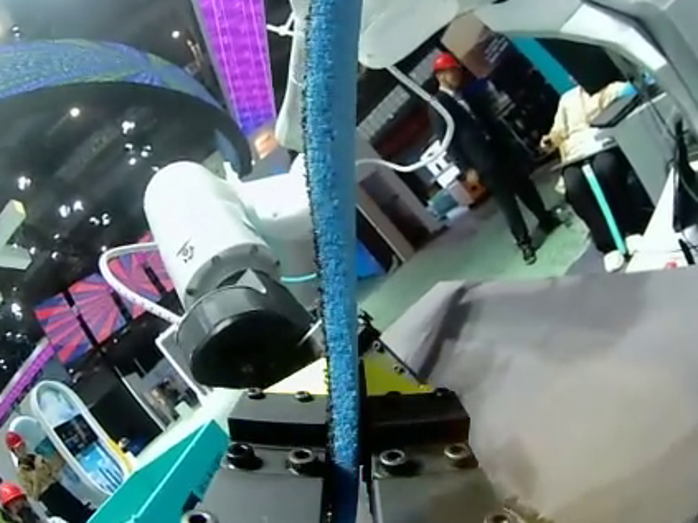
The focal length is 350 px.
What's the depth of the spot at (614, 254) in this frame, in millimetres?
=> 1457
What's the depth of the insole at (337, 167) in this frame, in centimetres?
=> 5.8
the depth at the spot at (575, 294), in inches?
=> 14.7
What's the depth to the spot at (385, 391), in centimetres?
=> 9.2
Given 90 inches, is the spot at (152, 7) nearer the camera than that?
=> nope
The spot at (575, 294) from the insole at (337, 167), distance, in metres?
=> 0.428
